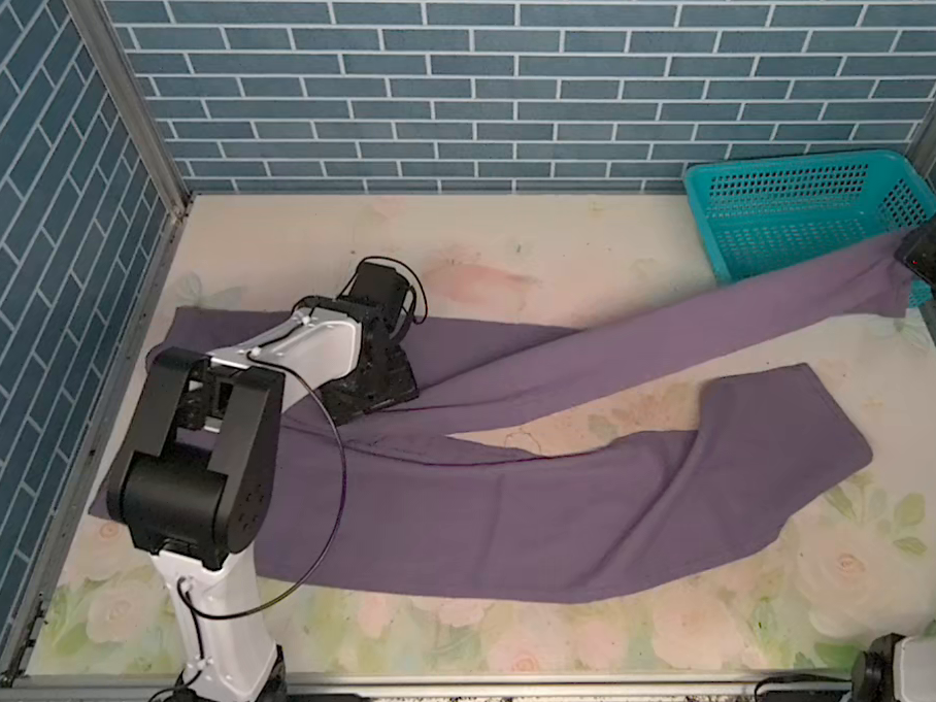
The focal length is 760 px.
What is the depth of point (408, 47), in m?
1.06
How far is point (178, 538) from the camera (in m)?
0.52
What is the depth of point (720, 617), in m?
0.83
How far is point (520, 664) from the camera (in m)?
0.80
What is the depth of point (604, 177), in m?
1.26
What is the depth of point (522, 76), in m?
1.09
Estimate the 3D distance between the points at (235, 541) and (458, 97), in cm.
75.5
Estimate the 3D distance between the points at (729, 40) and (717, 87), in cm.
7.8
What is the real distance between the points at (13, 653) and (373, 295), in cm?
56.9
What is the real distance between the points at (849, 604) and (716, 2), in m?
0.75
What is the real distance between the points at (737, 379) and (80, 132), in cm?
93.4
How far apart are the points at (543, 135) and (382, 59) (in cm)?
27.1
